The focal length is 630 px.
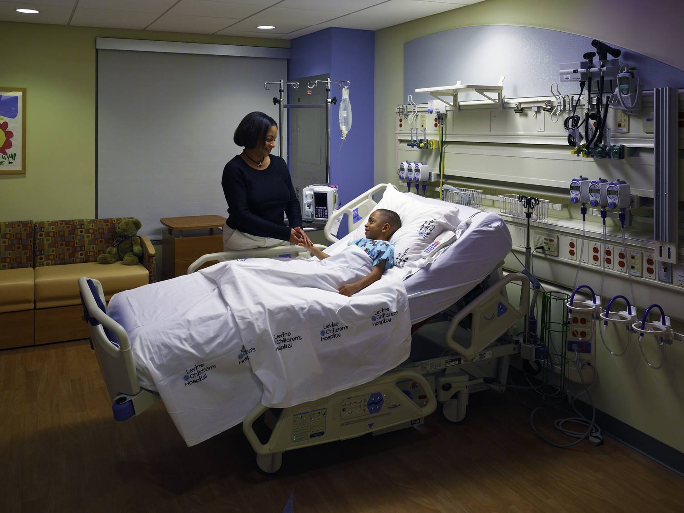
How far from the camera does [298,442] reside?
9.02 ft

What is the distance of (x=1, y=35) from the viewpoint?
487 cm

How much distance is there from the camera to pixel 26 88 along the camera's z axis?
4984mm

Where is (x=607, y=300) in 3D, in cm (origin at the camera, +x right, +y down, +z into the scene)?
(131, 22, 309)

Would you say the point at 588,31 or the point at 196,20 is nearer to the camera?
the point at 588,31

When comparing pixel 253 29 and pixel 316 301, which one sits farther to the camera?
pixel 253 29

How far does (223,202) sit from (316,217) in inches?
54.2

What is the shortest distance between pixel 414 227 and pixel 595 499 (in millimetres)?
1570

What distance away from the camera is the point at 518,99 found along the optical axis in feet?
11.6

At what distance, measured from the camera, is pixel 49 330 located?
455 cm

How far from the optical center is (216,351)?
2.53m

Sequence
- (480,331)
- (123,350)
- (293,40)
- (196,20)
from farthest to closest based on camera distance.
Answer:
(293,40) > (196,20) > (480,331) > (123,350)

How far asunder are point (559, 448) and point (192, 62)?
4.35 m

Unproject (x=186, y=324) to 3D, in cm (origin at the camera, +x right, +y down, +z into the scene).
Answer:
(-63, 27, 257)

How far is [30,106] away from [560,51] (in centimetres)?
398

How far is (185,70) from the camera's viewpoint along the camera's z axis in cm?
556

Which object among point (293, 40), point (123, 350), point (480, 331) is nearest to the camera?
point (123, 350)

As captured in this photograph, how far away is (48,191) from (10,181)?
28cm

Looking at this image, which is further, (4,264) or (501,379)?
(4,264)

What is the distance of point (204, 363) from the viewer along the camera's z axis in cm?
252

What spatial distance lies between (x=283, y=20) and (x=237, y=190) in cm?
175

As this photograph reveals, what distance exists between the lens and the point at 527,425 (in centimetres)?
326

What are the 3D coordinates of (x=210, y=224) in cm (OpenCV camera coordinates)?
(-110, -27, 534)
